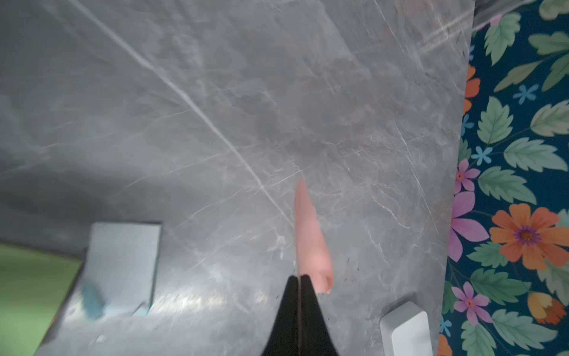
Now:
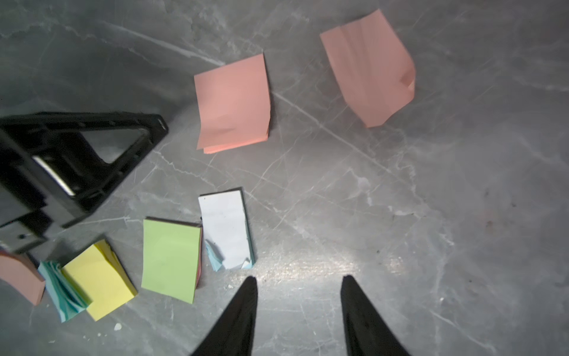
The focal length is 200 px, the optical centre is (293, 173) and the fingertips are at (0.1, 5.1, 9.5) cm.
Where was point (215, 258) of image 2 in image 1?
[94, 302]
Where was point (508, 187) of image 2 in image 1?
[358, 258]
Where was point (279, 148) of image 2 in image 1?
[218, 194]
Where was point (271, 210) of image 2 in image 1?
[190, 251]
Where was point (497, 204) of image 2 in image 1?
[351, 268]
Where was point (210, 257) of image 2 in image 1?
[82, 301]
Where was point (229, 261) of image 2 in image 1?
[115, 307]
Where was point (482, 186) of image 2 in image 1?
[347, 255]
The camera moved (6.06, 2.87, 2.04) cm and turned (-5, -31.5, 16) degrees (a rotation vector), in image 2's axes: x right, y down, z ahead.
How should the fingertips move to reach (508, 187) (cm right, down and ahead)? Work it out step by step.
Match in image 1: (358, 258)
Lens distortion: small, but non-square pixels can throw off triangulation
Depth ≈ 16.3 cm
Right of the camera = (x - centre x) * depth / focal length = (508 - 293) * 16.3 / 200 = 17.5 cm
Down from the camera = (y - centre y) * depth / focal length = (187 - 173) * 16.3 / 200 = 1.1 cm
Offset = (right, down, depth) - fingertips = (17.5, 1.1, 16.3) - (0.1, 5.1, 9.5) = (17.4, -4.0, 6.8) cm
Between the fingers? no
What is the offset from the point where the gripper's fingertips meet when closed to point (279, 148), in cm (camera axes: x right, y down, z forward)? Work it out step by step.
Match in image 1: (218, 194)
Lens distortion: small
Without the rotation = (218, 194) rotated by (5, 31.5, -16) degrees = (336, 179)
Disparity in x = 336 - 279 = 57 px
Pixels from centre = 336 - 293 = 43 px
Depth = (focal length * move right - pixels from centre * move ahead) / disparity = (200 * 6.06 - 43 * 2.04) / 57 = (1212 - 87.72) / 57 = 1124.28 / 57 = 19.7 cm
Right of the camera ≈ -1.3 cm
Down from the camera ≈ -2.3 cm
Offset = (right, down, depth) - fingertips = (-1.3, -2.3, 19.7) - (0.1, 5.1, 9.5) = (-1.4, -7.4, 10.2) cm
Between the fingers? no
